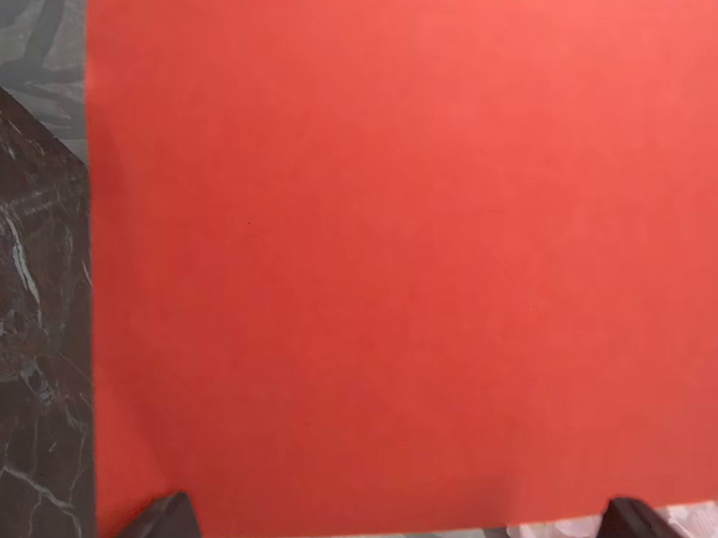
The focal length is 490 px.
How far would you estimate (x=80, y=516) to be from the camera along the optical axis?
485 millimetres

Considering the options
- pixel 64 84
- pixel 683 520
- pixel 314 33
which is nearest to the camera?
pixel 314 33

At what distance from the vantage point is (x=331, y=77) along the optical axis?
0.084 m

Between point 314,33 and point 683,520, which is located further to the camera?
point 683,520

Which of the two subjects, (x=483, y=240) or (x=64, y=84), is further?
(x=64, y=84)

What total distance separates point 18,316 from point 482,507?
51.9 cm

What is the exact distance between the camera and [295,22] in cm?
8.1

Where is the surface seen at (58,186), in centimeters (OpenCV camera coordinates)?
(-37.6, -9.9, 64.2)

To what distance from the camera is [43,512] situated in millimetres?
445

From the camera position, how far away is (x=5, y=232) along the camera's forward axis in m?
0.521

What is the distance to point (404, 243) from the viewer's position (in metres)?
0.096

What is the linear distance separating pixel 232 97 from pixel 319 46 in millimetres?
17

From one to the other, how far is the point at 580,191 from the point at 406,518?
0.256ft

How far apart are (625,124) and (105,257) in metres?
0.101

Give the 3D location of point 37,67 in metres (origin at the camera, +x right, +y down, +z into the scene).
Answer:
(-0.422, -0.251, 0.665)

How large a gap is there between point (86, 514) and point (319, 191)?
52.5cm

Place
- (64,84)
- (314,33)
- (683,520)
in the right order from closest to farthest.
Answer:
1. (314,33)
2. (683,520)
3. (64,84)

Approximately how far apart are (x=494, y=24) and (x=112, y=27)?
63 millimetres

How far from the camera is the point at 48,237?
59.0cm

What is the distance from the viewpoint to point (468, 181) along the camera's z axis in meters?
0.094

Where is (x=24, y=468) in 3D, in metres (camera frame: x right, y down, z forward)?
(-0.279, 0.154, 0.443)

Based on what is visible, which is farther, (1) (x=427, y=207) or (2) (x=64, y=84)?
(2) (x=64, y=84)

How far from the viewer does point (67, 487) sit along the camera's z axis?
48.3 centimetres
